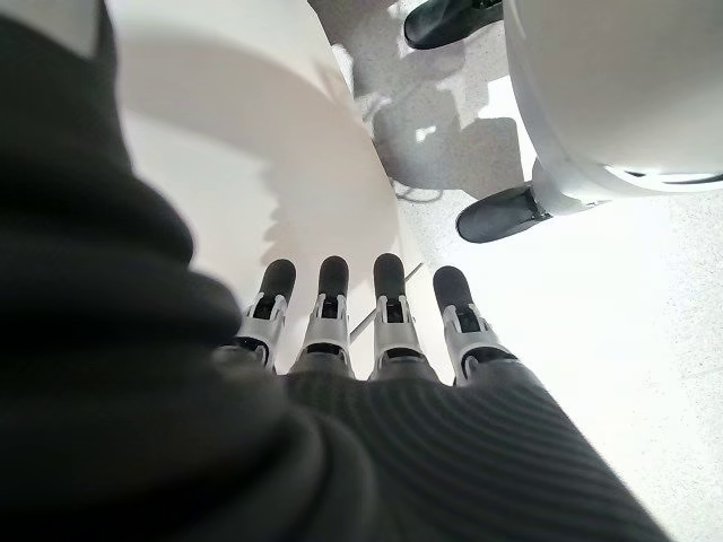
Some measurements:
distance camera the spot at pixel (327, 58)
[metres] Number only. 0.456
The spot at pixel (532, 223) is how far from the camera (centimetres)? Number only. 44.7
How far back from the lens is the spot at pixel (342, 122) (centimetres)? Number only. 40.0
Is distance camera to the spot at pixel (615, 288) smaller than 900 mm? Yes.
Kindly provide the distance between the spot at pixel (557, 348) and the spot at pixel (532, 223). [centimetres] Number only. 20.1
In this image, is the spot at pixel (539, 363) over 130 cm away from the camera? No.
